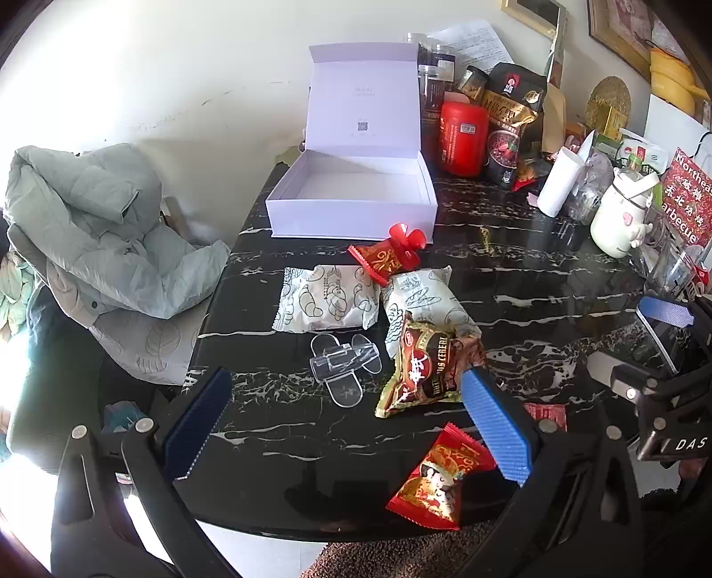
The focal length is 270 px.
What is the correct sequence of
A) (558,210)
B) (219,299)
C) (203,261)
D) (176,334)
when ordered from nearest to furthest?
(219,299), (558,210), (176,334), (203,261)

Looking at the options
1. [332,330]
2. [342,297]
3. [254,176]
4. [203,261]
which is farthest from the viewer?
[254,176]

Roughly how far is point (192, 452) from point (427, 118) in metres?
0.66

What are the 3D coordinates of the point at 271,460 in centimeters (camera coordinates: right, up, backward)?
(-6.4, -14.7, -18.7)

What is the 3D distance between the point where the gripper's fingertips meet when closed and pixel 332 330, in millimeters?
154

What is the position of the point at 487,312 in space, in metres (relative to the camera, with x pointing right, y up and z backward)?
(0.162, -0.032, -0.286)

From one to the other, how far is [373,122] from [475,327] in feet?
1.51

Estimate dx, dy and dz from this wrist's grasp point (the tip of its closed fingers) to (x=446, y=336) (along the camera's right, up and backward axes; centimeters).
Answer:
(7.3, -0.4, -6.0)

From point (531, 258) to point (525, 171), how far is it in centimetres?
28.5

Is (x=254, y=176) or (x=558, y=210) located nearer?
(x=558, y=210)

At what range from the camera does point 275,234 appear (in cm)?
40.2

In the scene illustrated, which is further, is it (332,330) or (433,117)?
(433,117)

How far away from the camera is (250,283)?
1.103 ft

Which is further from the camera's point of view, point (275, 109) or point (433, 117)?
point (275, 109)

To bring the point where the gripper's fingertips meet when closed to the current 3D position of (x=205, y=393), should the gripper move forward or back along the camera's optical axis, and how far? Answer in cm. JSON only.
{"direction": "back", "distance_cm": 4.6}

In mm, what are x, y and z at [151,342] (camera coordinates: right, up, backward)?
(-520, -152, -578)

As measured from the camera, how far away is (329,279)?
10.84 inches

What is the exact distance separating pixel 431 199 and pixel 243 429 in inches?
14.47

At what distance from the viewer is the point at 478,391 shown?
9.3 centimetres

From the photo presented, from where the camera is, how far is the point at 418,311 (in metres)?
0.23

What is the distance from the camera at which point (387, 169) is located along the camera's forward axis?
0.51m

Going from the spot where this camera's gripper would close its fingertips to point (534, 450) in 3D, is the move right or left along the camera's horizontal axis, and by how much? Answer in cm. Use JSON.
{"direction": "right", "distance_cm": 5.4}

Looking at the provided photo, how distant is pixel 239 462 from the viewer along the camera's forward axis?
7.23 inches

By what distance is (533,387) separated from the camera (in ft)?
0.70

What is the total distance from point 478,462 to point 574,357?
0.624 ft

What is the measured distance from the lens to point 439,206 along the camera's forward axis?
0.45 m

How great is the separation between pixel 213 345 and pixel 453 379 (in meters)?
0.24
